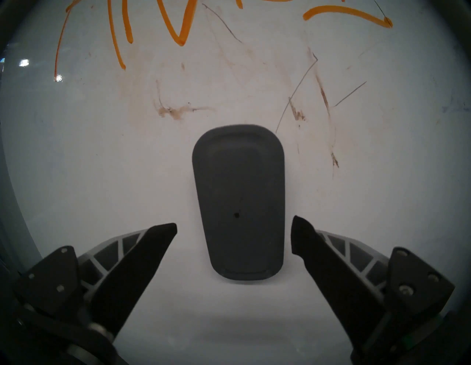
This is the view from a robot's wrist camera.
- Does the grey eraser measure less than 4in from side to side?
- yes
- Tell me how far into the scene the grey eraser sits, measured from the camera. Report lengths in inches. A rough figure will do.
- 5in
